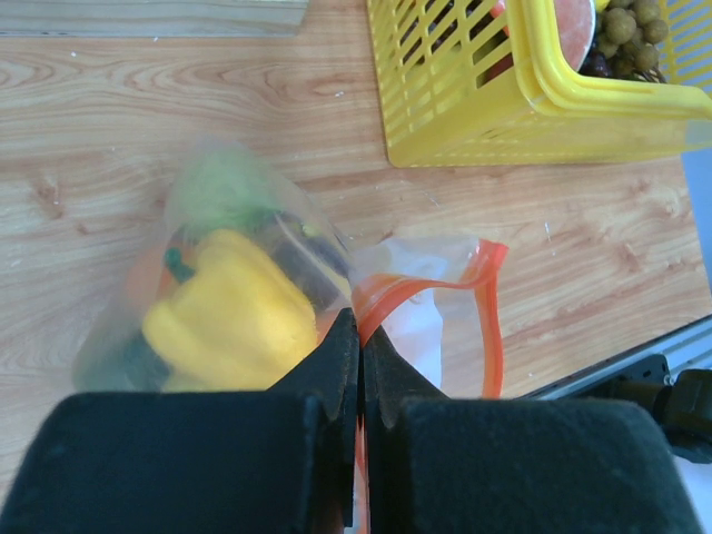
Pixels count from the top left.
- the spot at (39, 386) vs the spot at (470, 227), which is further away
Reply in plain English.
- In terms of distance to the camera, between the spot at (39, 386) and the spot at (470, 227) the larger belongs to the spot at (470, 227).
- How far into the scene is the spot at (177, 91), counting from the camera? Reply in plain English.
- The estimated depth of the spot at (177, 91) from the camera is 36.7 cm.
- what depth is the spot at (71, 295) at
Reply in plain English.
- The range from the camera to the spot at (71, 295) is 32.7 cm.
- what is the distance from camera to the spot at (385, 175) minus the distance to the spot at (140, 169)
Reply in plain English.
- How much farther the spot at (385, 175) is than the spot at (140, 169) from the camera: 8.7 cm.
- Could you tell me how far apart the spot at (39, 386) and the spot at (140, 169) really are? Reply in plain English.
- The direct distance between the spot at (39, 386) and the spot at (140, 169) works out to 18.0 cm.
- Need depth of the spot at (141, 87) from the camera. Reply in plain English.
- Looking through the camera, the spot at (141, 87) is about 35.6 cm away.
